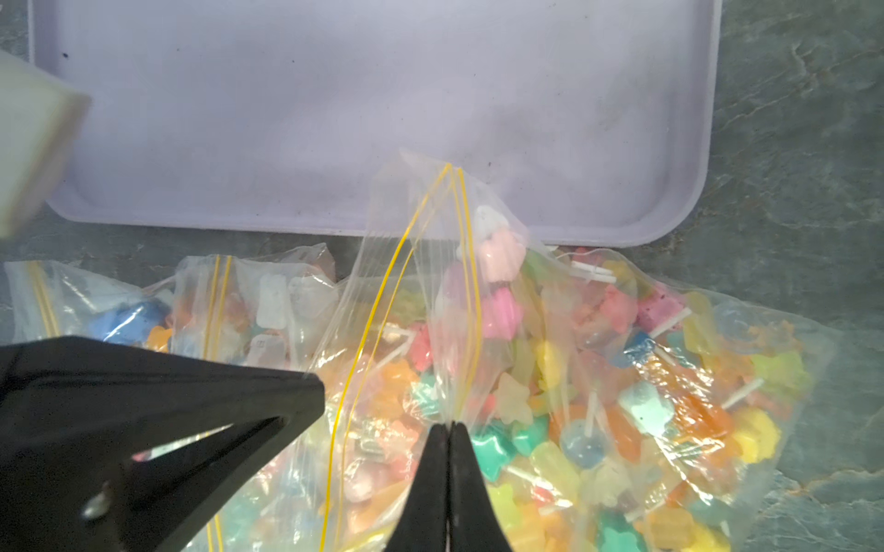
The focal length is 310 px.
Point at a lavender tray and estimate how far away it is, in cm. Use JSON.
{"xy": [335, 95], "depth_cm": 17.7}
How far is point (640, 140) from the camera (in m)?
0.154
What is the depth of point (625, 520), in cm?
14.2
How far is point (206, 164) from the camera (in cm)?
19.2
